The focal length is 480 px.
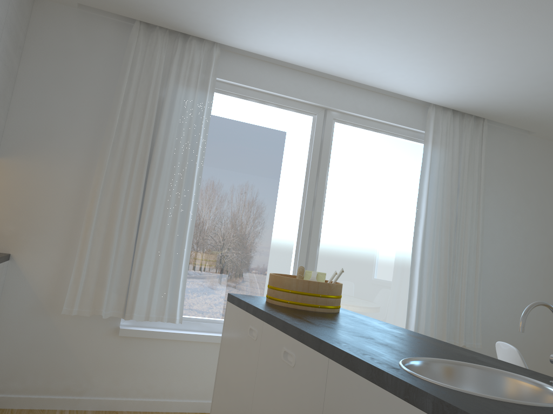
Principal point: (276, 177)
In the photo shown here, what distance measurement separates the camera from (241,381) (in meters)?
2.09

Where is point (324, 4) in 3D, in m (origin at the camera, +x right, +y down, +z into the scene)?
(0.29, -1.04, 2.88)

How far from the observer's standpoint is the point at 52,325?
124 inches

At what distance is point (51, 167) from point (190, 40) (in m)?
1.36

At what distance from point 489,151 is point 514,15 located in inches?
83.3

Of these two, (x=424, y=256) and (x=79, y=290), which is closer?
(x=79, y=290)

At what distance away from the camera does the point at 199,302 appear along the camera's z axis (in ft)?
11.8

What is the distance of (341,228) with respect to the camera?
13.3ft

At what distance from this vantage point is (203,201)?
12.1 ft

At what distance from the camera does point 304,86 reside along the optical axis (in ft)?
13.0

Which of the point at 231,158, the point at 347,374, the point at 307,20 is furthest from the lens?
the point at 231,158

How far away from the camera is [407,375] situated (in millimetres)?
1142

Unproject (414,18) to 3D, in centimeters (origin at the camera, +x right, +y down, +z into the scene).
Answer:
(84, -96, 290)

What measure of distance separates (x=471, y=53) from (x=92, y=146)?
2.69m

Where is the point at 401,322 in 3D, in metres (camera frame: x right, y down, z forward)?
(1.09, 1.27, 4.18)

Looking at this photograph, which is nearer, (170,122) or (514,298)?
(170,122)

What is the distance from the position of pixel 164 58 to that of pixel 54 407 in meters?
2.49

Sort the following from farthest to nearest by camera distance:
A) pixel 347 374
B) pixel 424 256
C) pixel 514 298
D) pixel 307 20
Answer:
pixel 514 298 → pixel 424 256 → pixel 307 20 → pixel 347 374

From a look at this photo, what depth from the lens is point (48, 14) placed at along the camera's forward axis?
3331 millimetres

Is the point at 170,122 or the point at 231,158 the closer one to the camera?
the point at 170,122

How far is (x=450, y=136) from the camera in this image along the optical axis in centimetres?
437

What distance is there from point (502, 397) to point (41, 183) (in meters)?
2.96

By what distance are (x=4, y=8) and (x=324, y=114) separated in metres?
2.46
